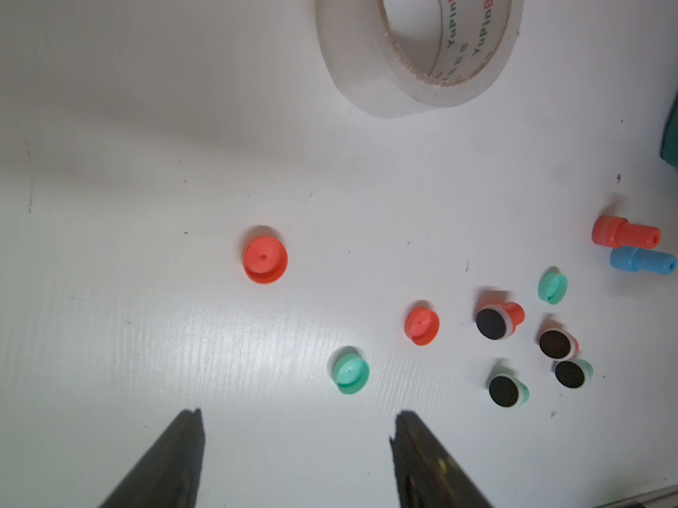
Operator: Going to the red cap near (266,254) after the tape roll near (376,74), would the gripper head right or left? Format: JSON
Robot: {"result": "left"}
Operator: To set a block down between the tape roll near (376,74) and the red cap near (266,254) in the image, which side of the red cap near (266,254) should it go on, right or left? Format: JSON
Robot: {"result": "right"}
